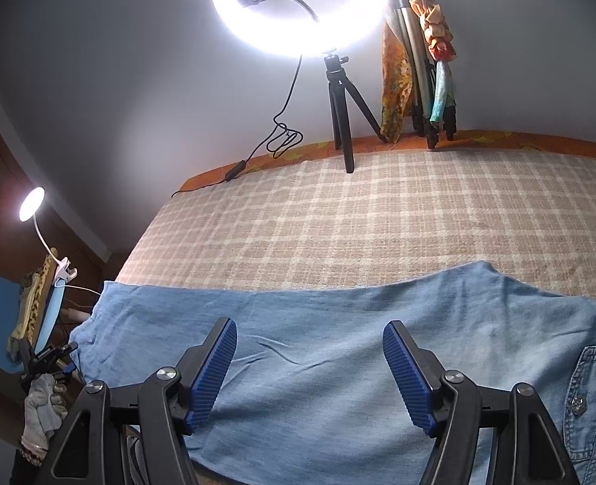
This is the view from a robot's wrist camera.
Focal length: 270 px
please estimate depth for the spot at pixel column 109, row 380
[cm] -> 31.5 centimeters.
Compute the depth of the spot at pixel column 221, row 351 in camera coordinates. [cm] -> 9.6 centimeters.
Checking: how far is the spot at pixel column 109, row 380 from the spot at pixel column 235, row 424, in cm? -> 26.8 centimeters.
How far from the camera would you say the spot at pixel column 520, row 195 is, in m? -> 0.286 meters.
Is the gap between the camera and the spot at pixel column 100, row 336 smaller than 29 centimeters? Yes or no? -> No.
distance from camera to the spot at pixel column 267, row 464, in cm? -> 18.4 centimeters.
